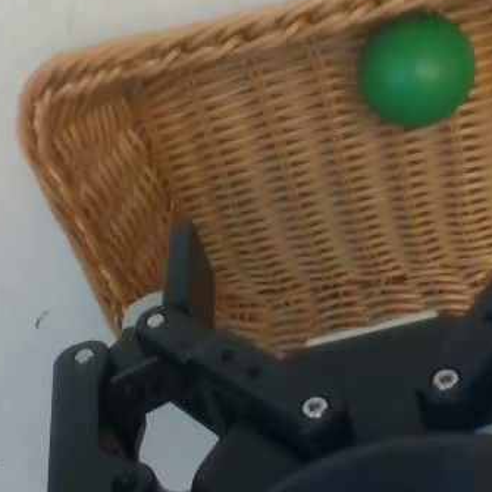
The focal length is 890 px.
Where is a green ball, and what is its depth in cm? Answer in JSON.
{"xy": [417, 66], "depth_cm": 33.2}
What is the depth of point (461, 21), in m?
0.361
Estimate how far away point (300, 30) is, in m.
0.318
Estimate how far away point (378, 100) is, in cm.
34.6
